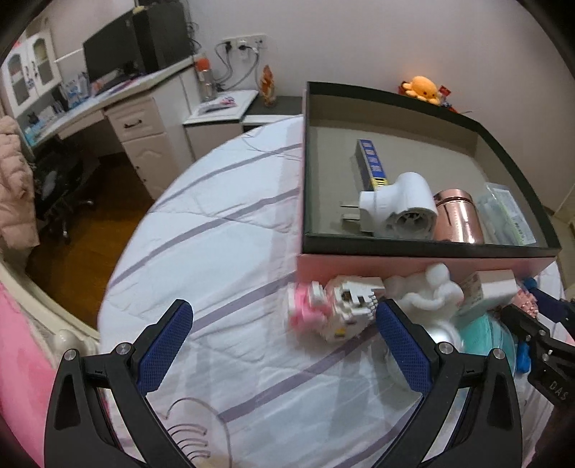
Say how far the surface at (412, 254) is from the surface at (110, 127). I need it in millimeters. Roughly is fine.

2148 millimetres.

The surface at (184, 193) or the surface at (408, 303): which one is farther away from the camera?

The surface at (184, 193).

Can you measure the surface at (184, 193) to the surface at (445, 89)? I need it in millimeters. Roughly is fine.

1414 millimetres.

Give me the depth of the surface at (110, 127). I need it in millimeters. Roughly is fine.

1285 millimetres.

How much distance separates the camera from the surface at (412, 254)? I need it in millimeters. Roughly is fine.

97 millimetres.

